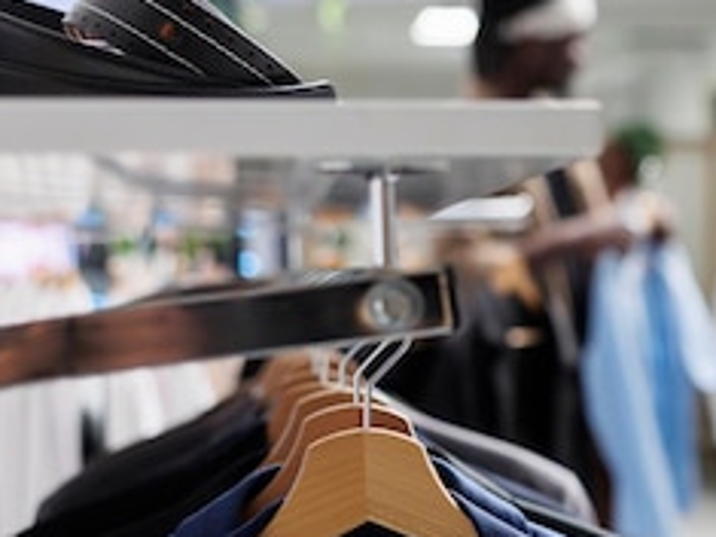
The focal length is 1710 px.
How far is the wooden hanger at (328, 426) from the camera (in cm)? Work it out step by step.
Endpoints: (249, 507), (411, 423)
True size ~ 12.4 cm
Apparent size = sqrt((411 - 249)**2 + (507 - 423)**2) = 182 px
Depth = focal length * true size / apparent size = 1710 * 12.4 / 182 = 116.5 cm
